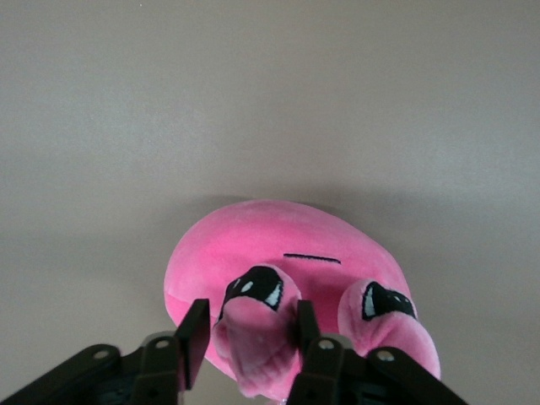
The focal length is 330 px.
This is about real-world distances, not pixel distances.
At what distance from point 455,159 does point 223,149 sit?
0.755 feet

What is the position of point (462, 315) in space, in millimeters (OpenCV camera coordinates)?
(204, 117, 348)

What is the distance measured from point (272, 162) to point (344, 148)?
7.1 cm

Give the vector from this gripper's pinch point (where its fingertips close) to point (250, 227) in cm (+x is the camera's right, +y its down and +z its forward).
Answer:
(-0.5, -4.8, 6.1)

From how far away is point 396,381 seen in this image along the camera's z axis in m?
0.095

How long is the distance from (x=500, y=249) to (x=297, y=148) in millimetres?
241

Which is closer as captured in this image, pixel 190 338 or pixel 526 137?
pixel 190 338

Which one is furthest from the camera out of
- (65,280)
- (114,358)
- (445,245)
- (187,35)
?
(445,245)

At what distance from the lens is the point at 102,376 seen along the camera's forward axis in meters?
0.102

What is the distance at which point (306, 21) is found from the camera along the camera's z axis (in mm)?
299

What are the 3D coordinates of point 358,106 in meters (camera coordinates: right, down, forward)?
(0.082, -0.095, 0.312)

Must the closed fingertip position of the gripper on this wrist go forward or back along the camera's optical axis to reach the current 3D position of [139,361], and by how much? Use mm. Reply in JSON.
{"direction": "back", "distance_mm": 51}

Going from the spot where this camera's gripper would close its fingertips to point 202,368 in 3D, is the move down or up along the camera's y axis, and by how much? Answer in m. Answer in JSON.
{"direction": "down", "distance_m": 0.106}

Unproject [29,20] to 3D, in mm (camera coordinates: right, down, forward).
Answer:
(-212, -162, 283)

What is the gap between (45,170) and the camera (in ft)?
0.986

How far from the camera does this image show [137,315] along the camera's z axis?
32.4 centimetres

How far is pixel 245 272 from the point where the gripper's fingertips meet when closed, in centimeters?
3.2

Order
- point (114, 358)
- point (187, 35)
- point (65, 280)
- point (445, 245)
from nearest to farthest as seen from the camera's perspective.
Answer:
point (114, 358) → point (187, 35) → point (65, 280) → point (445, 245)

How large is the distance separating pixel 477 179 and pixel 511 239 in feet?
0.252

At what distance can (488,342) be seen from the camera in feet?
1.164

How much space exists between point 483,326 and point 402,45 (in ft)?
1.006

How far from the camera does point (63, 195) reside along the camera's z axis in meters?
0.305

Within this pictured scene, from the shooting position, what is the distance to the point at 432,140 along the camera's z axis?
1.054 ft

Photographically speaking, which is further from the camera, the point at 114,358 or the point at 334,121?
the point at 334,121

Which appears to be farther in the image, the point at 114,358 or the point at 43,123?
the point at 43,123

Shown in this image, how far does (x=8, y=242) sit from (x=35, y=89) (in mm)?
145

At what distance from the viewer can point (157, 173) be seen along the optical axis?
0.308 m
